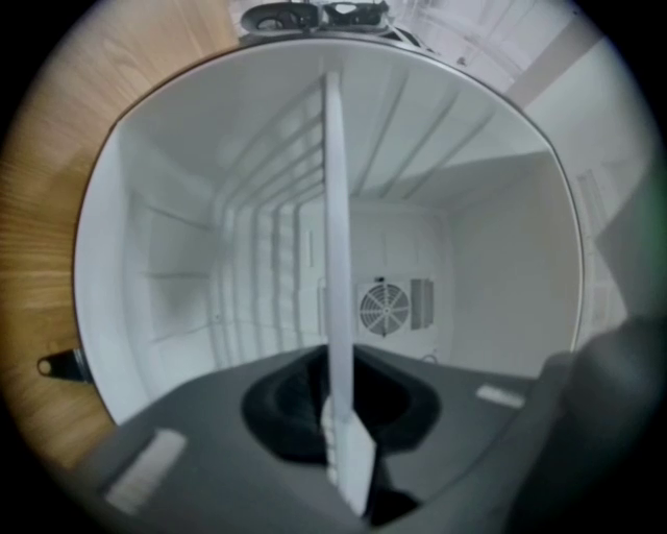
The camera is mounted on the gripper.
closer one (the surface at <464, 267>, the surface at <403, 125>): The surface at <403, 125>
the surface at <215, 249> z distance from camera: 0.187 metres
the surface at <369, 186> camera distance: 0.194 metres
